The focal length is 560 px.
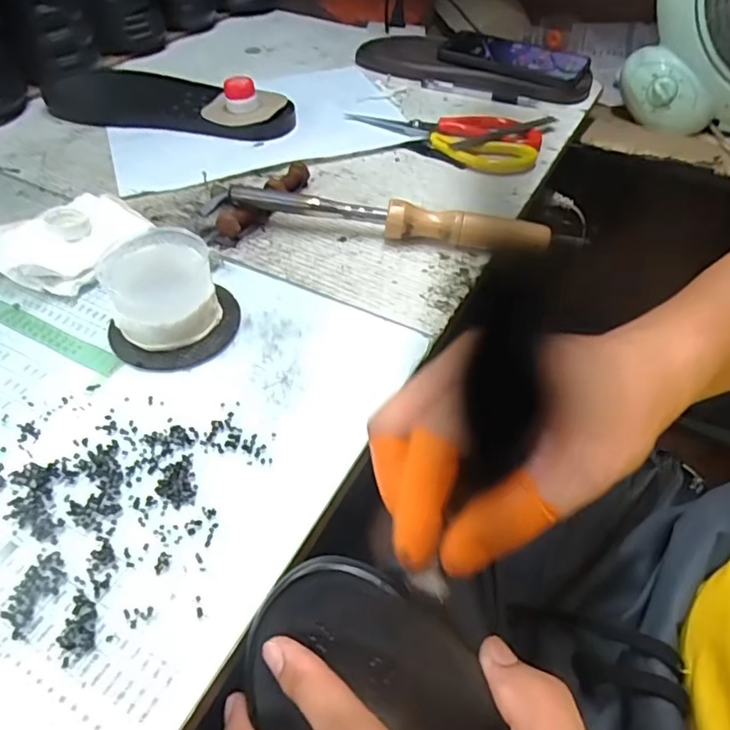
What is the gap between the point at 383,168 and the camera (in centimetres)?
52.2

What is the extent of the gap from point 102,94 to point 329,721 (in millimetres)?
610

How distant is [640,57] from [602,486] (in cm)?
65.1

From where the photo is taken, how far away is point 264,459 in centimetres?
29.9

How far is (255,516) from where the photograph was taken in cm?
27.9

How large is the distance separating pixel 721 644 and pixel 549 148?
446 mm

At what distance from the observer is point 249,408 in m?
0.322

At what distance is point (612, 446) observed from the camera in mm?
212

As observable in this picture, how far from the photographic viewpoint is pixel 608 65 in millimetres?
881

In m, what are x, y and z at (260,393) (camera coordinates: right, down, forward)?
(-0.063, 0.017, 0.332)

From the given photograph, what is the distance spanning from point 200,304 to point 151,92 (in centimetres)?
38.4

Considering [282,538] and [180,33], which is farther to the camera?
[180,33]

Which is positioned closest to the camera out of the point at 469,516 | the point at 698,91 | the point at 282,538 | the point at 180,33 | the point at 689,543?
the point at 469,516

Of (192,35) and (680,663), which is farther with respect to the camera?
(192,35)

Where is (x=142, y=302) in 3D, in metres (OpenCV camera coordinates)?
(-0.134, -0.038, 0.335)

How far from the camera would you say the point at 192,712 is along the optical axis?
0.743ft

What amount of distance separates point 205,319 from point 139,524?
5.28 inches

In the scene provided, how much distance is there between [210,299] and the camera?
353 millimetres

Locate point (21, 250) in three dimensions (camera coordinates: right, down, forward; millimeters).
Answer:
(-243, -81, 393)

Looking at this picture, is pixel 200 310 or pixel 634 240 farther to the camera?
pixel 634 240

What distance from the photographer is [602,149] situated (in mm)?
643

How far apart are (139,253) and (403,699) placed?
0.288 metres

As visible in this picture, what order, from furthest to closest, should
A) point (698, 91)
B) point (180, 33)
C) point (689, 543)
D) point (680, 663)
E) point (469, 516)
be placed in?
1. point (180, 33)
2. point (698, 91)
3. point (689, 543)
4. point (680, 663)
5. point (469, 516)
